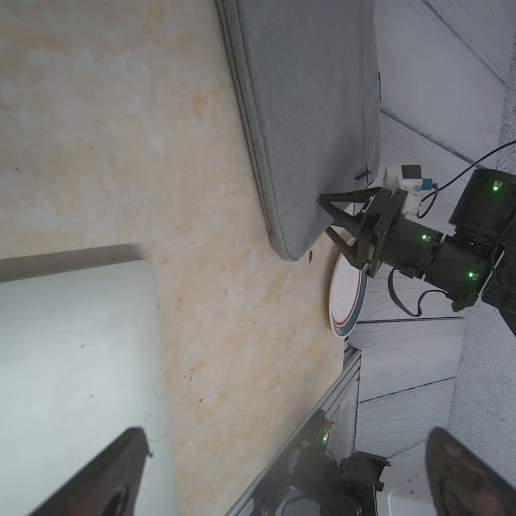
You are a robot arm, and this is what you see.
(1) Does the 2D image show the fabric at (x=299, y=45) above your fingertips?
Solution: yes
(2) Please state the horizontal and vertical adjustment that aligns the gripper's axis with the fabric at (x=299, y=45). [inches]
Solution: 1.1 right, 5.6 up
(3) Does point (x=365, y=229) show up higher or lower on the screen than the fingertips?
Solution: higher
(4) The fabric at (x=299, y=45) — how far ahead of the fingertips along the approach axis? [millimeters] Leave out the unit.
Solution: 289
